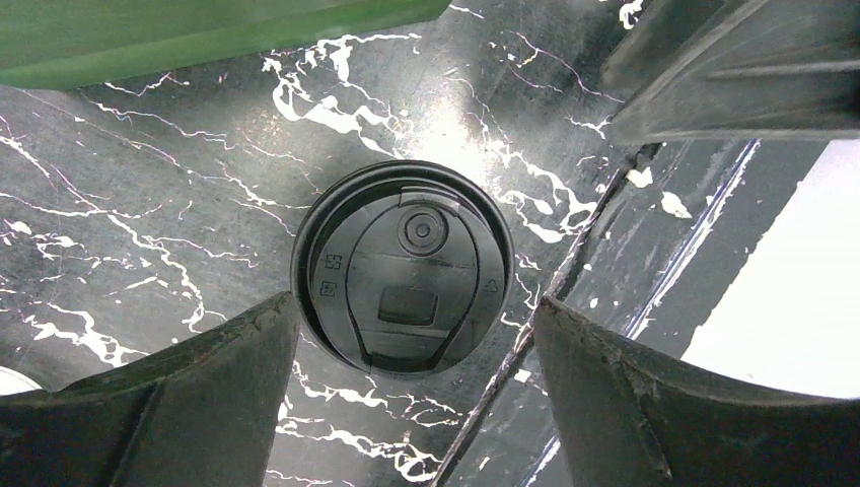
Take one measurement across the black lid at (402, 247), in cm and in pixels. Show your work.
Physical size: about 8.0 cm
Edges: (402, 161), (402, 372)
Size in pixels = 372 - 161 = 211 px
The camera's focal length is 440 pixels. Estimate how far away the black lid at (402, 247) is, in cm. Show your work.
Depth = focal length * physical size / size in pixels = 440 * 8.0 / 211 = 16.7 cm
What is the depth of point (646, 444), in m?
0.07
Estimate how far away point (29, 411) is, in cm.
4.6
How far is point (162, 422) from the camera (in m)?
0.07
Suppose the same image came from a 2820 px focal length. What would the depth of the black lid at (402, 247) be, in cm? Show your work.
Depth = focal length * physical size / size in pixels = 2820 * 8.0 / 211 = 106.9 cm
